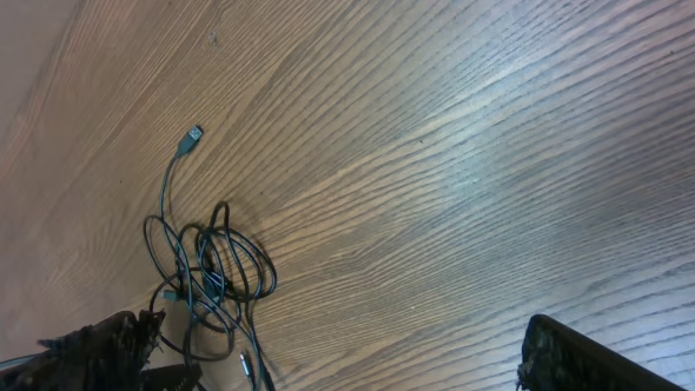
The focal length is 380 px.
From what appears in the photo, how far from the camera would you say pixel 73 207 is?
0.60 metres

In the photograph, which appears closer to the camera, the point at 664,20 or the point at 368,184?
the point at 664,20

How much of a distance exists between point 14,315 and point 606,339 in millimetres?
1067

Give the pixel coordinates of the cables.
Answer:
(207,276)

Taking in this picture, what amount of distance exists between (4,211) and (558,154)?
949 millimetres

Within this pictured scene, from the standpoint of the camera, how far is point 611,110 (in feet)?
0.82

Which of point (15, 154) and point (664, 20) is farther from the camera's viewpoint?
point (15, 154)

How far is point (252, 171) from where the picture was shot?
16.02 inches

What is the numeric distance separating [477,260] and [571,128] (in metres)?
0.12

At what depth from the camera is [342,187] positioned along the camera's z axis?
14.11 inches

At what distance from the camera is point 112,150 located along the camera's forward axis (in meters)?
0.52

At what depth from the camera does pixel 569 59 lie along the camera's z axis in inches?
10.07

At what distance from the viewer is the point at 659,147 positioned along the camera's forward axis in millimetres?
243

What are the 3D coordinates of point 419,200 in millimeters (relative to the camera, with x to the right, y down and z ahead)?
(61, 4, 325)

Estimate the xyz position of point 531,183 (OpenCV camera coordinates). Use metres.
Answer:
(0.135, -0.009, 0.282)

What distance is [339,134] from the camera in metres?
0.35

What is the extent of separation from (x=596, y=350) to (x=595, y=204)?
22.8 centimetres

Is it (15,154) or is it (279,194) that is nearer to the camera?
(279,194)

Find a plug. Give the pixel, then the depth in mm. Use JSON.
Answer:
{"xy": [193, 136], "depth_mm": 435}
